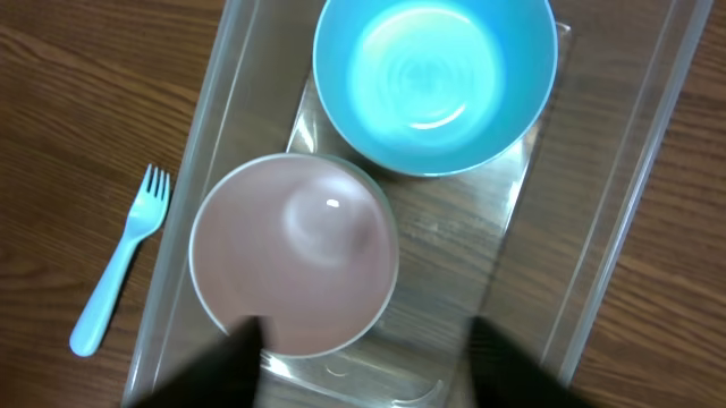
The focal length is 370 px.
After turning this image 90 degrees to the right, is the container near [513, 227] in the bottom or top half?
Options: bottom | top

bottom

If this picture were projected onto a translucent screen, which side would the container near [513, 227] be on for someone watching from behind it: right or left?
Options: left | right

left

